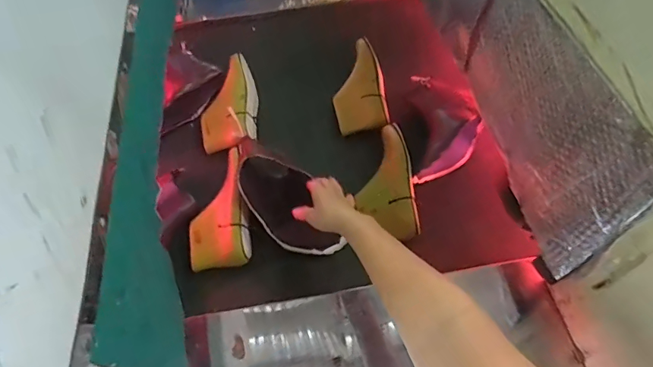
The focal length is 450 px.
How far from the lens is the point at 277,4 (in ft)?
5.95

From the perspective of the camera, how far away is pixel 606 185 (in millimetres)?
520

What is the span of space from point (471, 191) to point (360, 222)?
41.2 cm

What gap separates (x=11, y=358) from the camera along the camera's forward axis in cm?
33.0

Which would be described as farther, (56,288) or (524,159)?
(524,159)

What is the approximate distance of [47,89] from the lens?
0.43 meters

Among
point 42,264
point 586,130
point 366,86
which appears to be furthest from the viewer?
point 366,86

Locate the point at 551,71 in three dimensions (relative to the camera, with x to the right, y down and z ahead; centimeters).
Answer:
(29.6, -14.7, 59.1)

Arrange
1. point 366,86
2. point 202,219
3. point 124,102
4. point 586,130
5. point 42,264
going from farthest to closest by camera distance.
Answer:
point 366,86, point 202,219, point 124,102, point 586,130, point 42,264

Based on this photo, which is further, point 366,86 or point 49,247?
point 366,86

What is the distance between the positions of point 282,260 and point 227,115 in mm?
313

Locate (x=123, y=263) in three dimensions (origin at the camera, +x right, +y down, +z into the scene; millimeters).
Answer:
(-240, 94, 522)

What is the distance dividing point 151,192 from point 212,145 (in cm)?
26.1

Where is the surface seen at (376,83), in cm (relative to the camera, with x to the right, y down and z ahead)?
(10.3, -20.7, 93.1)

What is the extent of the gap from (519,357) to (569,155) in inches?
12.83

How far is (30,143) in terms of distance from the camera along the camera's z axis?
0.39m

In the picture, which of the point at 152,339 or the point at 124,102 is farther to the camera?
the point at 124,102

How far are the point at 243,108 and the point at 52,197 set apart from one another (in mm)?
544

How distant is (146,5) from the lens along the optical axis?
77.5 cm

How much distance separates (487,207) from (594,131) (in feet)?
1.09

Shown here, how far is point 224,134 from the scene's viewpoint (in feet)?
2.86

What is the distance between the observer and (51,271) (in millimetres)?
390

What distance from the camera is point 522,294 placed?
730mm
